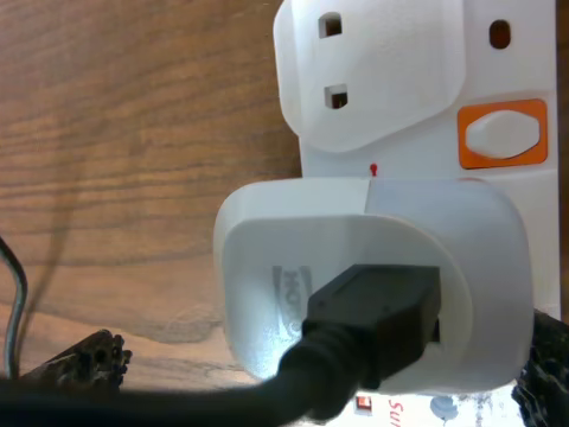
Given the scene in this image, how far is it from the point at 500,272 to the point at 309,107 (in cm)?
6.2

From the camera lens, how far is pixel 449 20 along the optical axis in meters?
0.087

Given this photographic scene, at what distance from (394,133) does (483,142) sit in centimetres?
2.1

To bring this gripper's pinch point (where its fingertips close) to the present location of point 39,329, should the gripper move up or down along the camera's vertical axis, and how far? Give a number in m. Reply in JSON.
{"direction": "down", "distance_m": 0.027}

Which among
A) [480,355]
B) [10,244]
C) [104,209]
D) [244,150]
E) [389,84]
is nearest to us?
[480,355]

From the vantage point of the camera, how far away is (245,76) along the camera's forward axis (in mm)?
140

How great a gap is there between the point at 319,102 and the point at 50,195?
15.2cm

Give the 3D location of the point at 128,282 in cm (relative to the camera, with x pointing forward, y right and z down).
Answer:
(17.8, -7.1, 3.2)

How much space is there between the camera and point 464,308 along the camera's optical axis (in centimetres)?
6.7

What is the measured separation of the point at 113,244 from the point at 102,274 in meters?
0.017

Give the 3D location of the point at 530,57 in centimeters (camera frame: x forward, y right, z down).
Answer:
(8.8, 5.8, -3.7)

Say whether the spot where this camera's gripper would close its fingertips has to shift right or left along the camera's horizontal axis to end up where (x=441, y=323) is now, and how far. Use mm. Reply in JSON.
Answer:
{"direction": "right", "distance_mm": 25}

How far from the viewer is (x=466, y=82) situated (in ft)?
0.295

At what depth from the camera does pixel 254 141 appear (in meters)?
0.143

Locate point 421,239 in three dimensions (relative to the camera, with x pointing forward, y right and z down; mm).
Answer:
(68, 24, 5)

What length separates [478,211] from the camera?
68 millimetres

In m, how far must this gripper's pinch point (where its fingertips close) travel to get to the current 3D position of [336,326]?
0.055

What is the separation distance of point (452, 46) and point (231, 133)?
0.083 metres

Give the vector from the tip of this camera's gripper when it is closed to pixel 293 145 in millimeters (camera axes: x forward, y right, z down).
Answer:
(42, 0, -59)

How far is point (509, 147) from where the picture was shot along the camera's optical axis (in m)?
0.091

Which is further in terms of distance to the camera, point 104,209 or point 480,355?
point 104,209

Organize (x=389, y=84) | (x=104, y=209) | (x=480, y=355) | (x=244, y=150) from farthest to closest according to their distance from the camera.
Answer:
(x=104, y=209) → (x=244, y=150) → (x=389, y=84) → (x=480, y=355)

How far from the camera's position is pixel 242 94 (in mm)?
142

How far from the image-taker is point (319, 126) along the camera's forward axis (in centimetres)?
10.3

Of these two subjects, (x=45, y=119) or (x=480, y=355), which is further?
(x=45, y=119)

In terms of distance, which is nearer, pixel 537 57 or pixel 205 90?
pixel 537 57
